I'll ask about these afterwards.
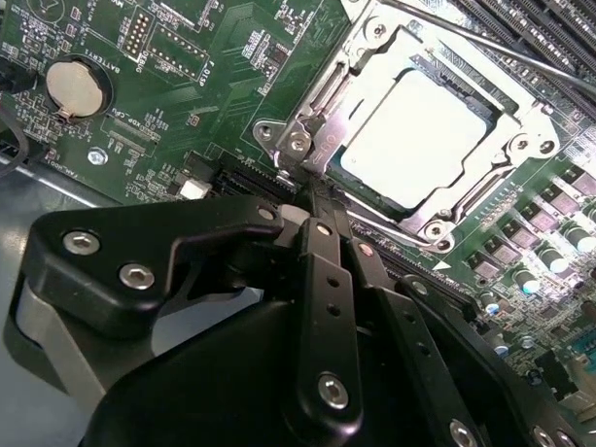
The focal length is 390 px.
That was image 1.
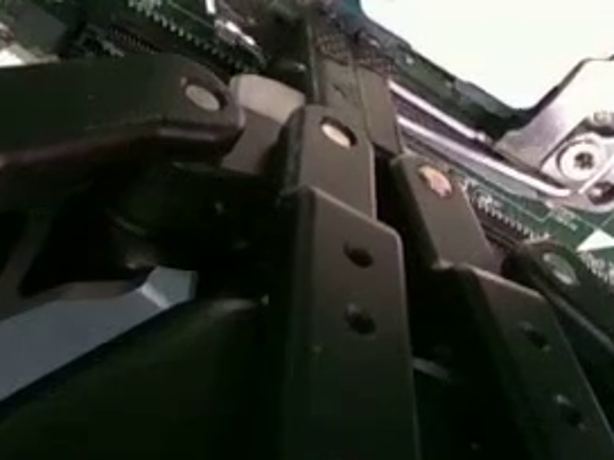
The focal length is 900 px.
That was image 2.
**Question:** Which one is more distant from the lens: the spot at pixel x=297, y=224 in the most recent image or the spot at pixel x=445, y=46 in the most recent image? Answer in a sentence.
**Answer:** Of the spot at pixel x=297, y=224 in the most recent image and the spot at pixel x=445, y=46 in the most recent image, the one farther from the camera is the spot at pixel x=445, y=46 in the most recent image.

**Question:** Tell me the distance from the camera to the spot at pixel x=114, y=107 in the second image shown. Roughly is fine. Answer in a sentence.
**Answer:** From the lens, the spot at pixel x=114, y=107 in the second image shown is about 4 in away.

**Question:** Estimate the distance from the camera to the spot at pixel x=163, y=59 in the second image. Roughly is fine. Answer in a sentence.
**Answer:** Measured from the camera, the spot at pixel x=163, y=59 in the second image is 4 in away.

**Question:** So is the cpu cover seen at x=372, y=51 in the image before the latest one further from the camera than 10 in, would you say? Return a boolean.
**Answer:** False

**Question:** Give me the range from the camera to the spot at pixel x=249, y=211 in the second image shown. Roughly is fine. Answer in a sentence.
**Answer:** The distance from the camera to the spot at pixel x=249, y=211 in the second image shown comes out to 4 in.

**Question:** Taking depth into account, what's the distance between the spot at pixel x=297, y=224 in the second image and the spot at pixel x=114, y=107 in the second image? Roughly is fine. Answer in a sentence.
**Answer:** The real-world distance between the spot at pixel x=297, y=224 in the second image and the spot at pixel x=114, y=107 in the second image is approximately 1 in.

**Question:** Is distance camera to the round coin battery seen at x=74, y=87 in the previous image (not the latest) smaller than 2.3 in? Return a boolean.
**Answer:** False

